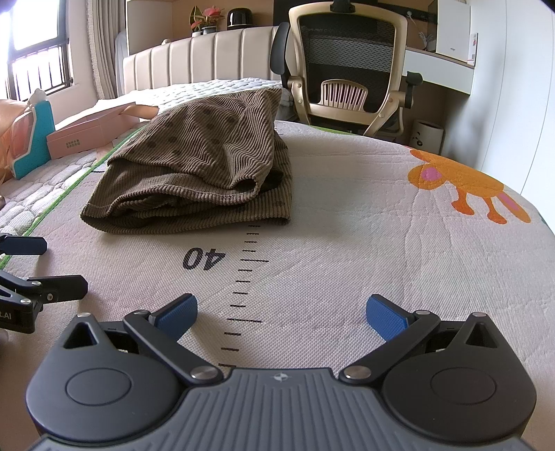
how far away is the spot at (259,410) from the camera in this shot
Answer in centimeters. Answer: It's 4.5 cm away.
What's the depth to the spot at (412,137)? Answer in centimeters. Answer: Somewhere near 166.8 cm.
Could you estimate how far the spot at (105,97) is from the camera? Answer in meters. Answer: I'd say 1.811 m.
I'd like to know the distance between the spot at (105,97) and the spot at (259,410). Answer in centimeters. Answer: roughly 266.9 cm
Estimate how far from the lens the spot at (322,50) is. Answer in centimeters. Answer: Maybe 91.6 cm.
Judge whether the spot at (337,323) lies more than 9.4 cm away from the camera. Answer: yep
